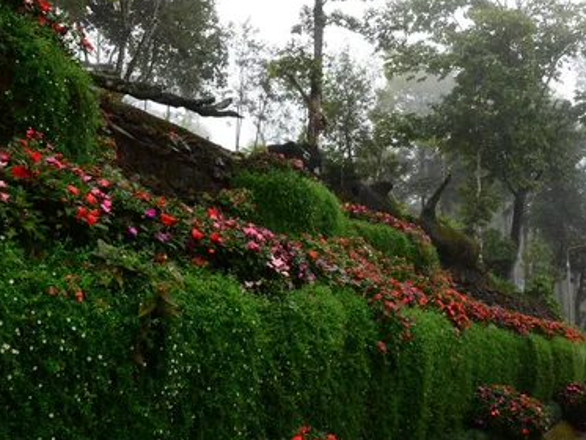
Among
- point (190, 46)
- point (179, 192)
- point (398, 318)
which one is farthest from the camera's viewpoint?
point (190, 46)

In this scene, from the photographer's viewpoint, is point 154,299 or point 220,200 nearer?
point 154,299

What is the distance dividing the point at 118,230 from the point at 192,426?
1.65 m

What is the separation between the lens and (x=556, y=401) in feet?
43.1

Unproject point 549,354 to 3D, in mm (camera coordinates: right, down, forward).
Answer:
(5643, 2960, 12750)

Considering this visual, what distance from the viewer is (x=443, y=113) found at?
23779 mm

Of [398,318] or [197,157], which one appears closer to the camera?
[398,318]

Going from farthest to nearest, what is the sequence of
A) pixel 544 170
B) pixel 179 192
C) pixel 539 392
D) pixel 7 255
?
pixel 544 170
pixel 539 392
pixel 179 192
pixel 7 255

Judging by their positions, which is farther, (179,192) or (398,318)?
(179,192)

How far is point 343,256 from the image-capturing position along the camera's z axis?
23.9 feet

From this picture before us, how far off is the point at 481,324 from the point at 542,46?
18560mm

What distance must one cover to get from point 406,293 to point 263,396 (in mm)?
3853

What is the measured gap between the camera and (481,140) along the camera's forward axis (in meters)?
23.4

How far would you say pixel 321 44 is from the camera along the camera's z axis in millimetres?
18510

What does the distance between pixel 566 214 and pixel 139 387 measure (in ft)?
123

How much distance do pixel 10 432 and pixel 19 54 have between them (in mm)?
3622

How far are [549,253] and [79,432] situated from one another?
104ft

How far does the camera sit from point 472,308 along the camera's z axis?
1030cm

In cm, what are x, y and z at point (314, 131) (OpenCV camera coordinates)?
(67, -273, 1757)

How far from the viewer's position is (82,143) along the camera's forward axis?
549cm

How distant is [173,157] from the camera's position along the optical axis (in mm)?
8300

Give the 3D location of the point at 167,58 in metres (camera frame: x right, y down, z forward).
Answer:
(-4.83, -6.19, 21.87)

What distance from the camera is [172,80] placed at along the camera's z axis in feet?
78.5
